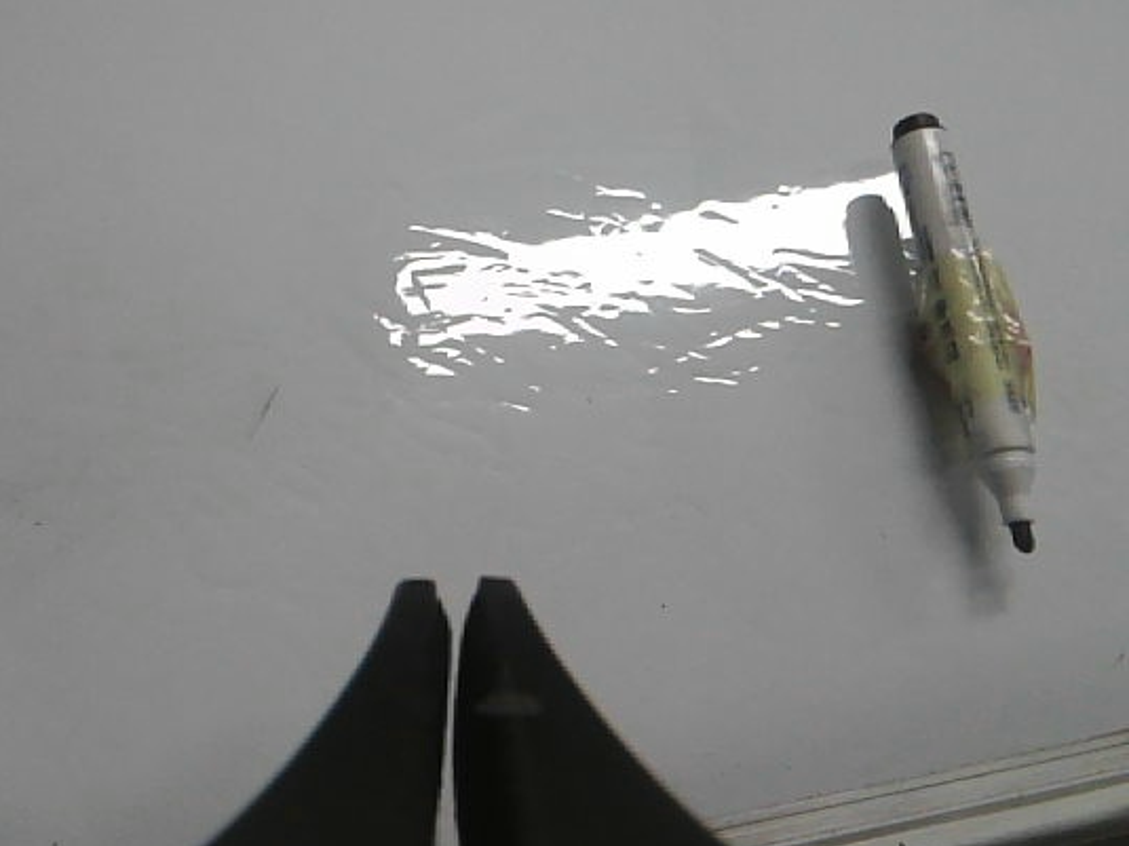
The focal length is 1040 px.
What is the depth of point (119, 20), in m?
0.320
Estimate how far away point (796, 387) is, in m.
0.273
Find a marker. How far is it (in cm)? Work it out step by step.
Position in the image: (976, 342)
Edges: (898, 124), (1029, 498)
Apparent size = sqrt((1029 - 898)**2 + (498 - 124)**2) = 396 px
Actual size ~ 10.9 cm
Depth = focal length * actual size / apparent size = 1040 * 10.9 / 396 = 28.6 cm
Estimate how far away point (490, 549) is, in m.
0.253
